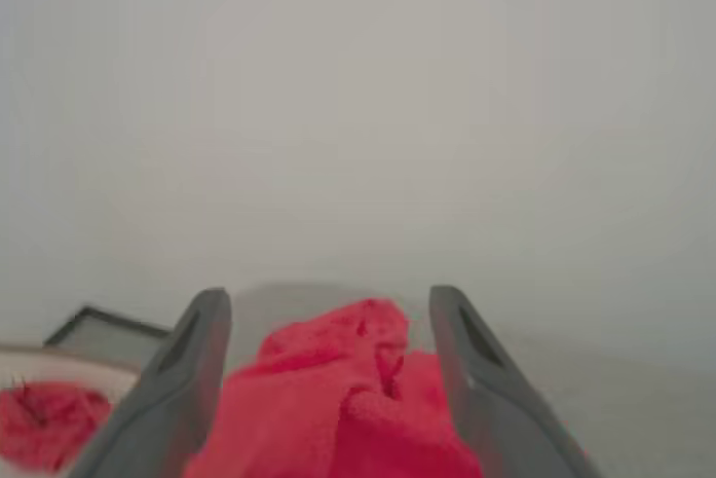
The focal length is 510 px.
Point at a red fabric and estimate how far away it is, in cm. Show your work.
Pixel: (52, 414)
Endpoints: (49, 472), (54, 382)
Size in the image = √((54 - 49)² + (472 - 382)²) = 90 px
Real size ≈ 11.0 cm
Depth = focal length × real size / size in the image = 510 × 11.0 / 90 = 62.3 cm
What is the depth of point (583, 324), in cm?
58.9
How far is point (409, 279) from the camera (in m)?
0.632
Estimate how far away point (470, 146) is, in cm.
53.2
